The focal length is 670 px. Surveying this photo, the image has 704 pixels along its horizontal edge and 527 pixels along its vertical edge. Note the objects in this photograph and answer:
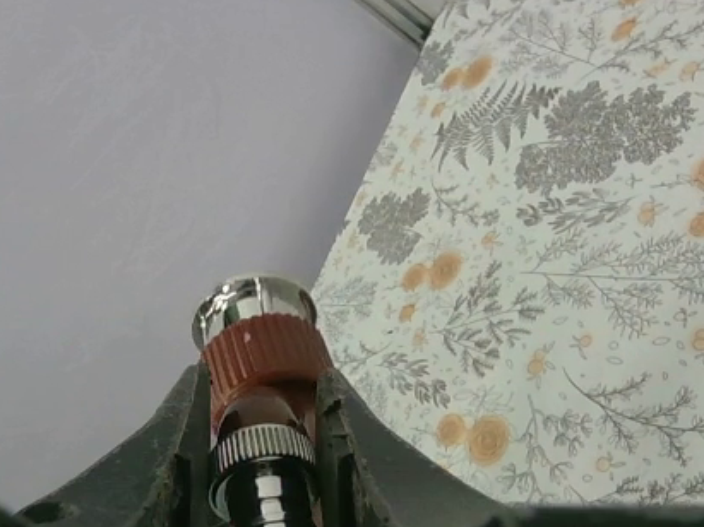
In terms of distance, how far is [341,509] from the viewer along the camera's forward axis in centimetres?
9.7

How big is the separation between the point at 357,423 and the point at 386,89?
2.805 ft

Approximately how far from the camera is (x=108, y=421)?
0.764m

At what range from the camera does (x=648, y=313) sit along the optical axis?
461 millimetres

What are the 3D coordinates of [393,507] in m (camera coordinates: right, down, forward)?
(0.005, 0.028, 0.075)

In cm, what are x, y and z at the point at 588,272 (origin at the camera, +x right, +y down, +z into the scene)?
(17.2, 0.8, 51.4)

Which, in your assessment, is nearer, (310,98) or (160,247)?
(160,247)

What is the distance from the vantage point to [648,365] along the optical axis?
44.4 cm

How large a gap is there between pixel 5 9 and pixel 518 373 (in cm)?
61.3

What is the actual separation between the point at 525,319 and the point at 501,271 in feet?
0.192

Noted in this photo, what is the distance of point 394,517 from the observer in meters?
0.070

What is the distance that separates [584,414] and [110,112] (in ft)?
1.885

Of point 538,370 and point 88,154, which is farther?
point 88,154

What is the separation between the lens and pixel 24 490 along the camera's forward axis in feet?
2.357

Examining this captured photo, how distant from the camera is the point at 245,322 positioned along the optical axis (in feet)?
0.551

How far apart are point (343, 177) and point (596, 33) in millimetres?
366

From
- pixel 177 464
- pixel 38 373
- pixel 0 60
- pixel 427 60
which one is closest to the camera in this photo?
pixel 177 464

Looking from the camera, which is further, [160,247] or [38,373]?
[160,247]

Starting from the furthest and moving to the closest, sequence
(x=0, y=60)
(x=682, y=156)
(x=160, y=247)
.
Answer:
(x=160, y=247) → (x=0, y=60) → (x=682, y=156)

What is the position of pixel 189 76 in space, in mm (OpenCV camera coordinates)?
(-190, -218, 780)

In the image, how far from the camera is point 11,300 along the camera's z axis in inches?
27.41

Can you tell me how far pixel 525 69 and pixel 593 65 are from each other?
0.286 feet

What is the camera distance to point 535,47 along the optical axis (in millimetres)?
684
